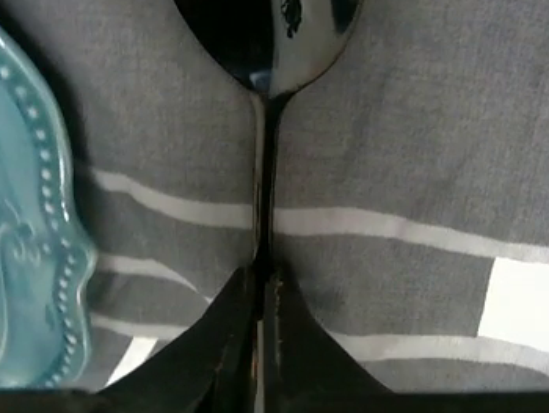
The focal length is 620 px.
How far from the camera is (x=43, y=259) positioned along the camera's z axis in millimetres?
159

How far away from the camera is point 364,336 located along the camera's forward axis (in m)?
0.16

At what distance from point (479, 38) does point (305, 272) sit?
6.7 centimetres

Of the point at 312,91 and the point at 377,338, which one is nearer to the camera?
the point at 312,91

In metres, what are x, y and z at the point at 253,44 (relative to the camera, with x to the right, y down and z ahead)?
(-0.004, -0.029, 0.113)

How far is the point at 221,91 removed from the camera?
13.4 centimetres

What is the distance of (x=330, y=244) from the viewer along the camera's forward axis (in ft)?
0.48

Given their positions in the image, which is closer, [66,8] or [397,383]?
[66,8]

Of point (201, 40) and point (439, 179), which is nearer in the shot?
point (201, 40)

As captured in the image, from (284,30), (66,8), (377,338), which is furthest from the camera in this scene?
(377,338)

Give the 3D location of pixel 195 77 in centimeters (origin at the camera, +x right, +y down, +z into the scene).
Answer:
(-1.7, -2.8, 13.4)

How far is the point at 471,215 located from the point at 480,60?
0.04 meters

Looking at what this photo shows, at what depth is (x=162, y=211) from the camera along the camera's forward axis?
15.3cm

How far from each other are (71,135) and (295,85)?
0.06m

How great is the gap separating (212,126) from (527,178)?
0.226 ft

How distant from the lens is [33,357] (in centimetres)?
17.8

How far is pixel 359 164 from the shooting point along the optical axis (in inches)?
5.37

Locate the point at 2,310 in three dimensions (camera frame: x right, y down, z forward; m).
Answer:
(-0.077, 0.029, 0.177)

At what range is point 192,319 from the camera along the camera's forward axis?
0.567ft

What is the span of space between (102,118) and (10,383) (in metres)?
0.10

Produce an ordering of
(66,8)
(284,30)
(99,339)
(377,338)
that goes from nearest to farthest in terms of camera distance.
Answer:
(284,30) → (66,8) → (377,338) → (99,339)

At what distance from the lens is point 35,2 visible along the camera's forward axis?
0.433 feet

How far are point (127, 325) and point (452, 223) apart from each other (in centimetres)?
9.7
